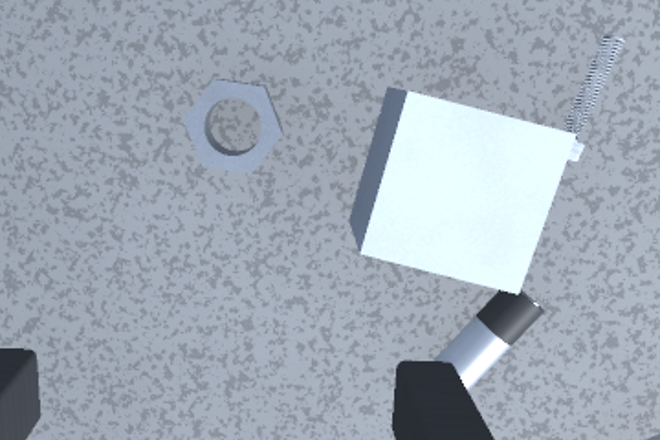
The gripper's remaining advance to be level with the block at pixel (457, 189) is 6.0 cm.
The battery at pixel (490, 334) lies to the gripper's right.
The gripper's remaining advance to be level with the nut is 9.2 cm.
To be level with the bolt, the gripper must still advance 9.5 cm.
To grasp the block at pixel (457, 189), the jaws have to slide right.
